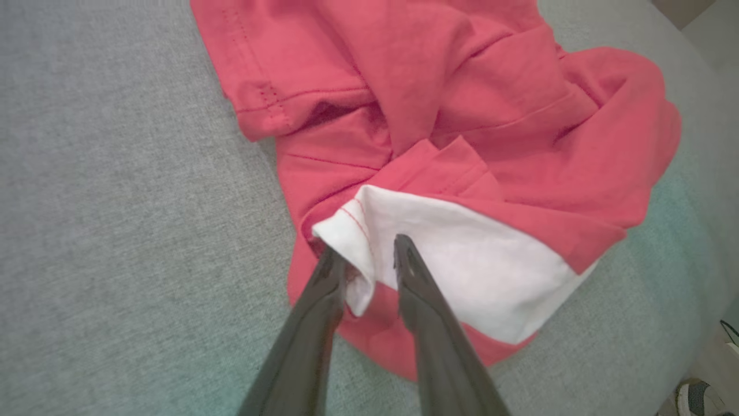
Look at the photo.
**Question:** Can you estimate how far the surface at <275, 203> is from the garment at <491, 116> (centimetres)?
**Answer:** Approximately 10.6 cm.

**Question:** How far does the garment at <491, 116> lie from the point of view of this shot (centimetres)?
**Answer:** It's about 13.0 cm away.

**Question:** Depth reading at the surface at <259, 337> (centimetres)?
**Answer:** Roughly 10.6 cm from the viewpoint.

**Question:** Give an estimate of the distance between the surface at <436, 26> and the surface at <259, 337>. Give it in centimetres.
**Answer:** Estimated: 14.0 cm.

